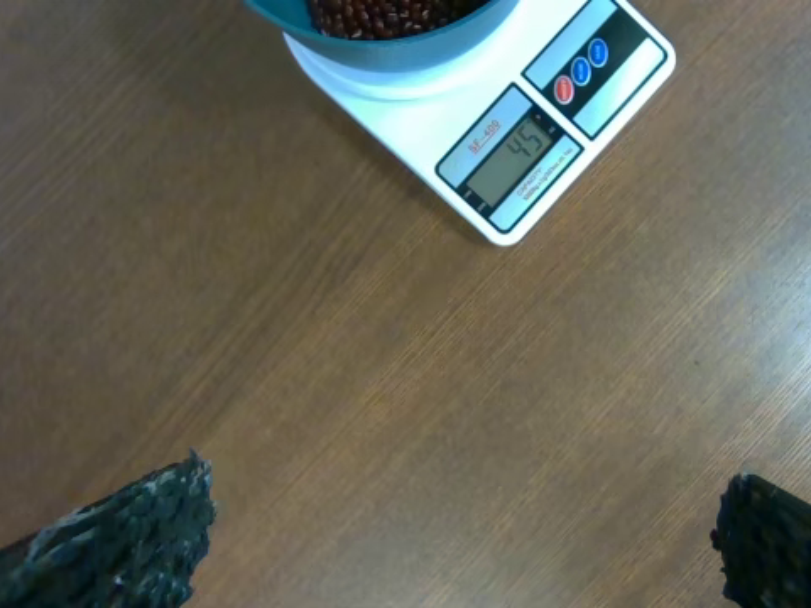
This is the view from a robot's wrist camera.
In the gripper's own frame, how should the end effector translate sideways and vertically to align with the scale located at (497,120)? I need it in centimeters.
right: 1.3 centimeters / up: 3.0 centimeters
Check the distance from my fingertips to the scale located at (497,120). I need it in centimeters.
25.4 centimeters
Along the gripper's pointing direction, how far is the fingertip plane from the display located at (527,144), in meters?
0.248 meters
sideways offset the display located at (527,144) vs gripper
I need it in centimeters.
right: 3.0 centimeters
